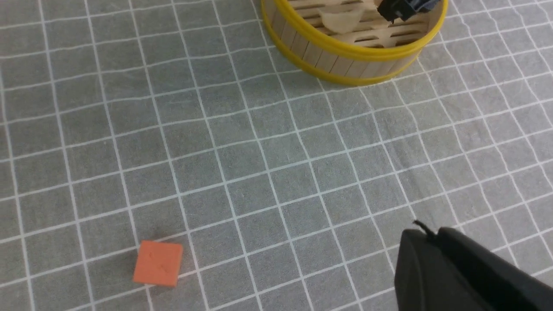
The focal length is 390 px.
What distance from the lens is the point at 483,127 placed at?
20.19 inches

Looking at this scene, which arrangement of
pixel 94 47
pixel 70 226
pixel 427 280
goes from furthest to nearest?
pixel 94 47 → pixel 70 226 → pixel 427 280

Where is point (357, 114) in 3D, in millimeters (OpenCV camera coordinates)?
(95, -56, 476)

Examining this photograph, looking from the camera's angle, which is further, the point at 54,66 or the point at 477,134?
the point at 477,134

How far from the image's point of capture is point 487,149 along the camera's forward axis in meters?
0.50

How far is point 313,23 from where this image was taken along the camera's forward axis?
463mm

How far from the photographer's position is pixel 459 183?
0.47 m

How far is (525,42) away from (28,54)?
2.191 ft

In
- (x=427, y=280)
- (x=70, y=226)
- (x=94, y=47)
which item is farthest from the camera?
(x=94, y=47)

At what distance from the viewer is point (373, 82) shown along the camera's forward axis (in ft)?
1.61

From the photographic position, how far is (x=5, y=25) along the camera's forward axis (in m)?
0.43

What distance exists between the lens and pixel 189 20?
476 mm

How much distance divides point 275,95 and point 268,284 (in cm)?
21.5

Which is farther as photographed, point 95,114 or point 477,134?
point 477,134

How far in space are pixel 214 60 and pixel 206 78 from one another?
1.10 inches

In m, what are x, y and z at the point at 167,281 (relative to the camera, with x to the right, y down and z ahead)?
(-0.096, 0.105, 0.337)

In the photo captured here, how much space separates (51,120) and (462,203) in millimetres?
463

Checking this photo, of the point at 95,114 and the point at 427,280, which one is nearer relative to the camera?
the point at 427,280

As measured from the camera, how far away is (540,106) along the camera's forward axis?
0.55 metres

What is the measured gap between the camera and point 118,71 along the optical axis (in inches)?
17.08

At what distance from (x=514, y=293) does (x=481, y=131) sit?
479 millimetres

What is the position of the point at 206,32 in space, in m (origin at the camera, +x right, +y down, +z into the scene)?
(-0.089, -0.155, 0.475)

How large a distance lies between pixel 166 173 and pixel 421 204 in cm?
28.7
